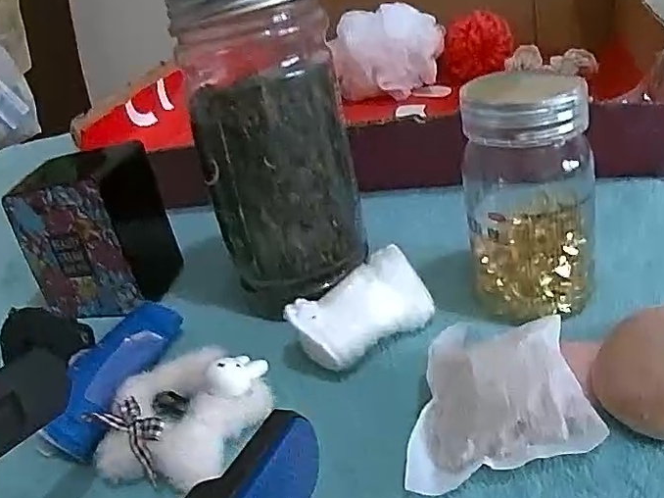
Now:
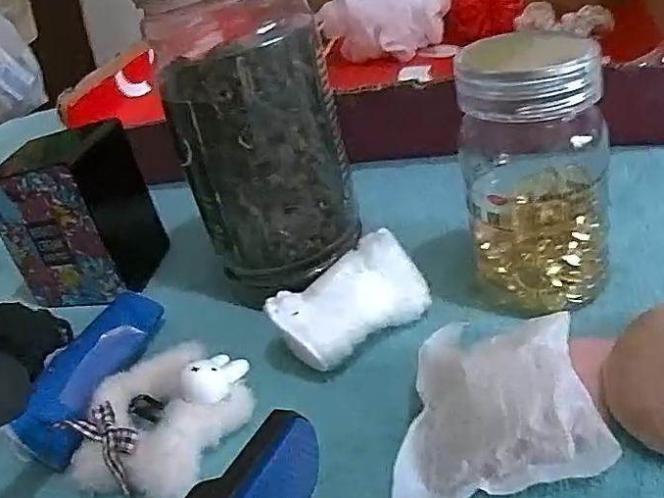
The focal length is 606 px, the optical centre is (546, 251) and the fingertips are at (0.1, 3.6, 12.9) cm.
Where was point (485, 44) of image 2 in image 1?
[481, 81]
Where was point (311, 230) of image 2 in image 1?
[325, 246]
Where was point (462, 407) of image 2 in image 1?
[468, 395]
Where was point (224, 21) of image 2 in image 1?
[251, 53]
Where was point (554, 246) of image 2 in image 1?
[547, 259]
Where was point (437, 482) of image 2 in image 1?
[445, 461]
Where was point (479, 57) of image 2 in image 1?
[480, 90]
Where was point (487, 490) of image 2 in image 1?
[490, 466]
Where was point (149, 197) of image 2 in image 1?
[166, 218]
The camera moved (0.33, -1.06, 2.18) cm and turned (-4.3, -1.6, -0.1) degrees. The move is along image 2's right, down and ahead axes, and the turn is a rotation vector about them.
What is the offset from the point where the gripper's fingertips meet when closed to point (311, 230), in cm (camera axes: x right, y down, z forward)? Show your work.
Match in image 1: (325, 246)
Lens distortion: small
With the camera's turn undone = (325, 246) rotated by (4.3, 1.6, 0.1) degrees = (343, 200)
Shift in x = 343 - 311 = 32 px
Pixels from centre = 343 - 546 = -203 px
Depth = (focal length * move right - pixels from centre * move ahead) / shift = (606 * 0.33 - (-203) * 2.18) / 32 = (199.98 - (-442.54)) / 32 = 642.52 / 32 = 20.1 cm
Right of the camera: about -8.2 cm
Down from the camera: about -0.7 cm
Offset = (right, down, depth) - fingertips = (-8.2, -0.7, 20.1) - (0.1, 3.6, 12.9) = (-8.3, -4.3, 7.2) cm
If I closed now, would that point be between the fingertips? no
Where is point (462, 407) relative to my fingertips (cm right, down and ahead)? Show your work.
Match in image 1: (468, 395)
Lens distortion: small
With the camera's turn undone = (468, 395) rotated by (4.3, 1.6, 0.1) degrees = (486, 347)
Shift in y = 347 - 407 = -60 px
Pixels from centre = 347 - 251 = 96 px
Depth = (focal length * move down - pixels from centre * move ahead) / shift = (606 * (-1.06) - 96 * 2.18) / (-60) = (-642.36 - 209.28) / (-60) = -851.64 / (-60) = 14.2 cm
Right of the camera = (x - centre x) * depth / focal length = (462 - 546) * 14.2 / 606 = -2.0 cm
Down from the camera = (y - centre y) * depth / focal length = (407 - 251) * 14.2 / 606 = 3.7 cm
Offset = (right, down, depth) - fingertips = (-2.0, 3.7, 14.2) - (0.1, 3.6, 12.9) = (-2.1, 0.1, 1.3) cm
If I closed now, would that point be between the fingertips? maybe
